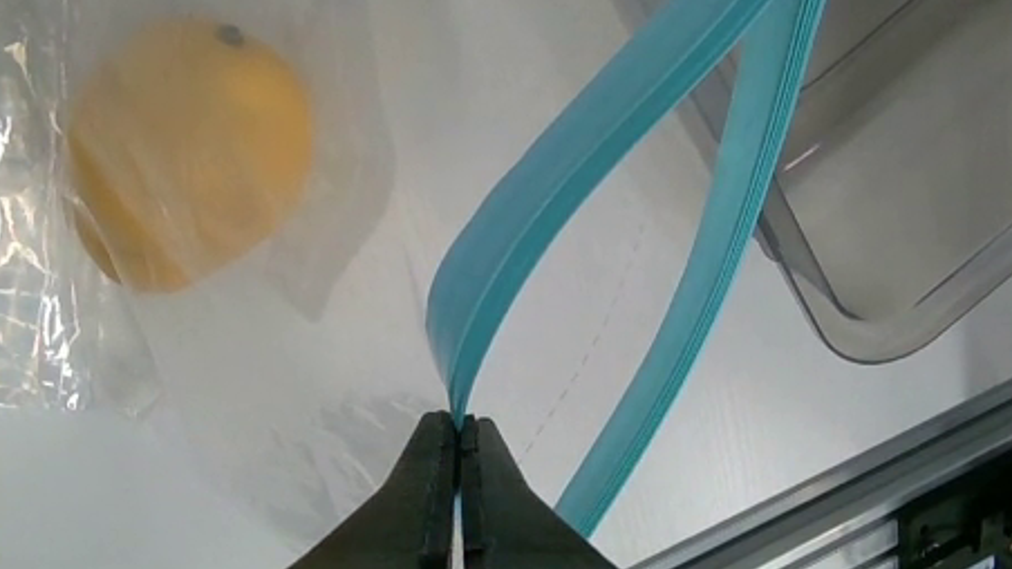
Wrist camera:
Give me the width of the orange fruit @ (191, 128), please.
3.6 inches

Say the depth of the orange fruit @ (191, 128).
11.6 inches

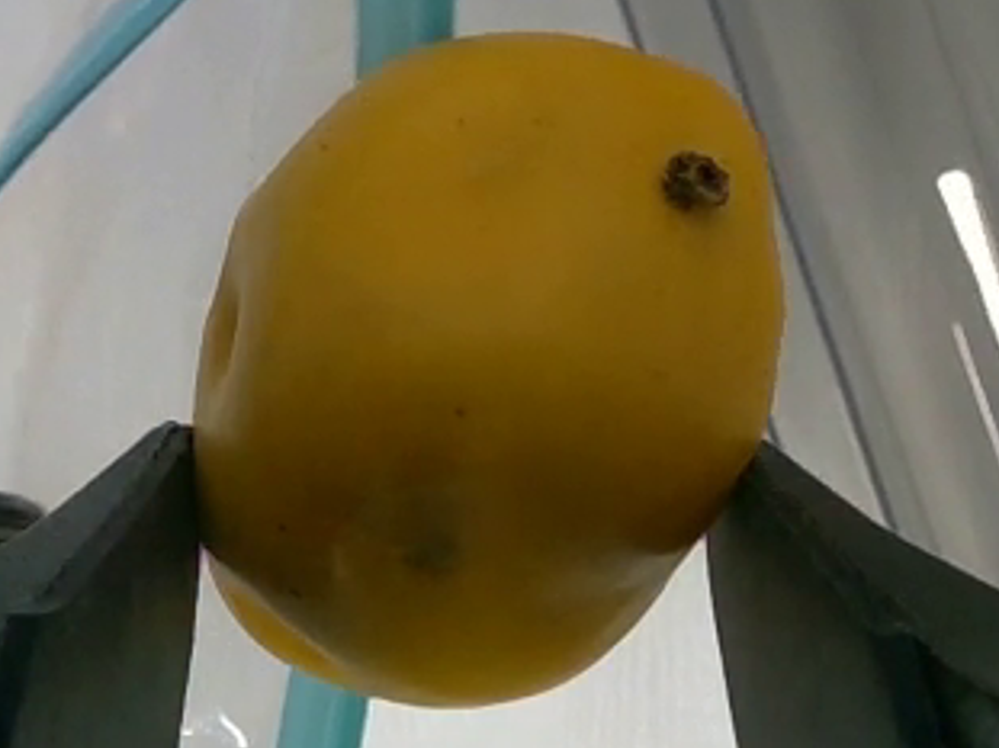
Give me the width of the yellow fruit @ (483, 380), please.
2.2 inches

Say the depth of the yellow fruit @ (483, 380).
4.3 inches

